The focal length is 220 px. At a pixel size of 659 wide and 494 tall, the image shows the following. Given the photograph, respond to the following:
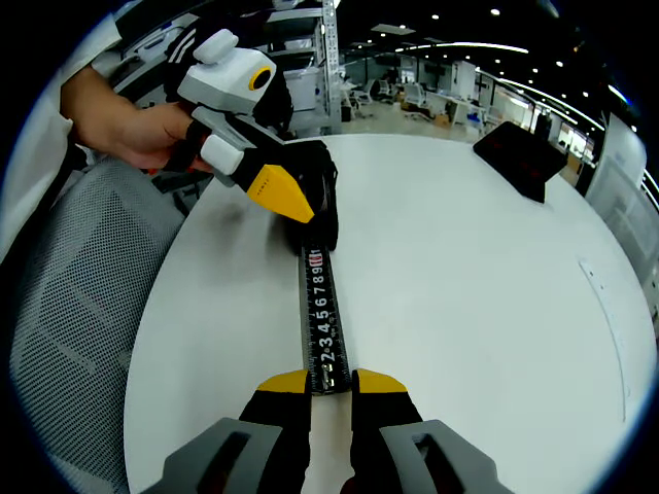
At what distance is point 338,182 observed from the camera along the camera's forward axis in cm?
28.0

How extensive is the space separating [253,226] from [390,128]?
3415 millimetres

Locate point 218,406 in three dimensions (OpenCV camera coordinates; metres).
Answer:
(-0.076, 0.097, 0.108)

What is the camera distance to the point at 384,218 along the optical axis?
0.732 ft

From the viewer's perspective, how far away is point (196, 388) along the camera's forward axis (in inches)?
4.50

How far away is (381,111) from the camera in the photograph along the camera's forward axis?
11.549 ft

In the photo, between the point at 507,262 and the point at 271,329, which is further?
the point at 507,262

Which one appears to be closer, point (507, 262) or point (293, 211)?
point (293, 211)

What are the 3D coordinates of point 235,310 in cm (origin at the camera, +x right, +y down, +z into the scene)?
(-7.7, 3.9, 15.8)

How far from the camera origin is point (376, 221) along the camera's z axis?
0.22 meters

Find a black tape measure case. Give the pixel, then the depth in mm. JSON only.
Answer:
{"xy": [314, 180], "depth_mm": 158}

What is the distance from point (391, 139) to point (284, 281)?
0.41 meters

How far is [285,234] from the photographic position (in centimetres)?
21.6

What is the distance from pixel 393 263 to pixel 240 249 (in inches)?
5.76

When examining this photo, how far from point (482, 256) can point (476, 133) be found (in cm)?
460.7

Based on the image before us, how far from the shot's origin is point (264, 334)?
14.5cm

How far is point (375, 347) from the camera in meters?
0.14

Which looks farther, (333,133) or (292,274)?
(333,133)
